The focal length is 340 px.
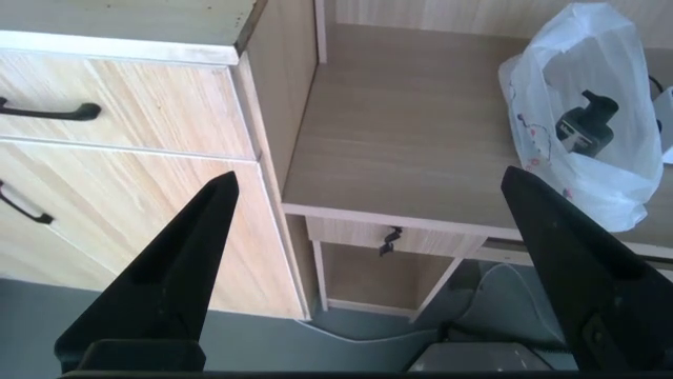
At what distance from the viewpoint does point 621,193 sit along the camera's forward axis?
423 mm

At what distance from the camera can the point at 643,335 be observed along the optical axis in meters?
0.072

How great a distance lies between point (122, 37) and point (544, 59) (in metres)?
0.631

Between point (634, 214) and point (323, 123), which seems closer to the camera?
point (634, 214)

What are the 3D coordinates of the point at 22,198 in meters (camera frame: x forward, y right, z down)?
(0.573, -0.503, -0.003)

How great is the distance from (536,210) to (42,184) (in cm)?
64.6

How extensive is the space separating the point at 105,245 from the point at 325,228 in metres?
0.459

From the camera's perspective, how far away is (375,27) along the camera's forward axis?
76.3 cm

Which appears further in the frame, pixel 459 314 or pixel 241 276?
pixel 459 314

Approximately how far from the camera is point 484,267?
3.973 ft

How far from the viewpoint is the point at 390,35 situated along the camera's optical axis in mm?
748

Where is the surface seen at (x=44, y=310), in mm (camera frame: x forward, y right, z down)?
(1158, -941, 357)

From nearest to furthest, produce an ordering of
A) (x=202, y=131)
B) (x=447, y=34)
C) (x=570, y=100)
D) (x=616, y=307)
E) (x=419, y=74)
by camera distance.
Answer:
(x=616, y=307) → (x=202, y=131) → (x=570, y=100) → (x=419, y=74) → (x=447, y=34)

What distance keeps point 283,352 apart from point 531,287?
0.831m

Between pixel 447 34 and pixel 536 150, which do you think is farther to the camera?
pixel 447 34

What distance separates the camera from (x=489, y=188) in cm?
53.0

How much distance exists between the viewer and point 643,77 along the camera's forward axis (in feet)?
1.667

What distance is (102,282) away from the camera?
0.975 m

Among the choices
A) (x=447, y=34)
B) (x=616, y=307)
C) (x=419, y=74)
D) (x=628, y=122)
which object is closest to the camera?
(x=616, y=307)

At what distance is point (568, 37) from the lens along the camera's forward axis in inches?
23.13

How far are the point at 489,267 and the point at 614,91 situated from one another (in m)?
0.790

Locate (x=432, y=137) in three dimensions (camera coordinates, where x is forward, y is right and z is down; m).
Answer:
(0.586, 0.164, -0.103)

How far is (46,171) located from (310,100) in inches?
16.00
